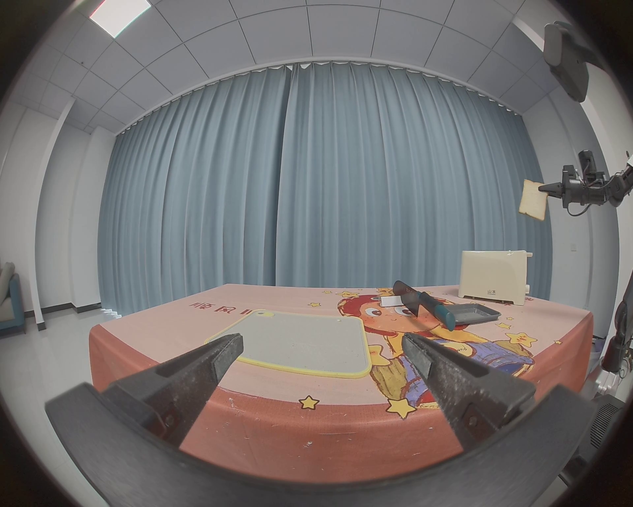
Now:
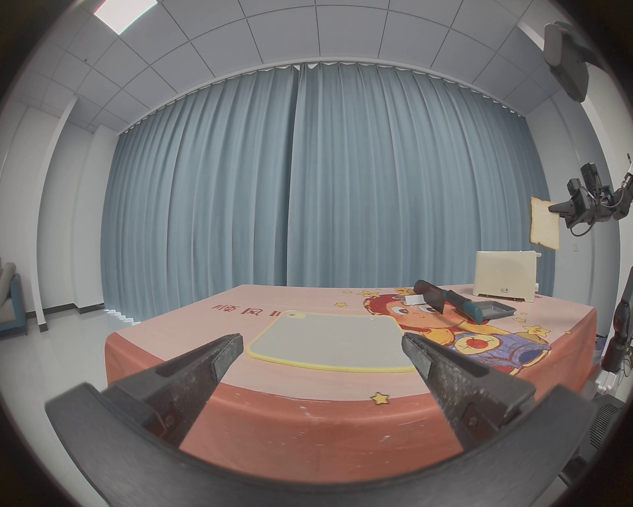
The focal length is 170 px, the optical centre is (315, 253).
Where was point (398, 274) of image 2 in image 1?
[388, 275]
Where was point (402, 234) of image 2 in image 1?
[392, 234]
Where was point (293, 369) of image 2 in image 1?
[239, 364]
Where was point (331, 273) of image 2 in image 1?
[320, 273]
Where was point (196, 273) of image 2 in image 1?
[189, 272]
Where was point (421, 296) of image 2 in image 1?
[399, 297]
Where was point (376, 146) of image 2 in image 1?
[366, 145]
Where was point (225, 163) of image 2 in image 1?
[217, 164]
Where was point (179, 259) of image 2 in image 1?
[173, 259]
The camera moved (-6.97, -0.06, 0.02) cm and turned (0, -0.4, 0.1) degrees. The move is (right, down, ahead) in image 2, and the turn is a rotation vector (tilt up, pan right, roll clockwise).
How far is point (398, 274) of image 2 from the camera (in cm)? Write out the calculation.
Match in image 1: (388, 275)
Lens distortion: small
With the camera's turn undone = (388, 275) rotated by (0, 0.4, -0.1) degrees = (389, 275)
Disparity in x = 389 - 398 = -9 px, too small to triangulate
Depth by eye ≈ 112.3 cm
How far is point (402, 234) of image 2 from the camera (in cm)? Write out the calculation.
Match in image 1: (392, 234)
Lens distortion: small
With the camera's turn undone = (392, 234) rotated by (0, 0.4, -0.1) degrees = (393, 234)
Disparity in x = 393 - 402 = -9 px, too small to triangulate
Depth by eye ≈ 112.0 cm
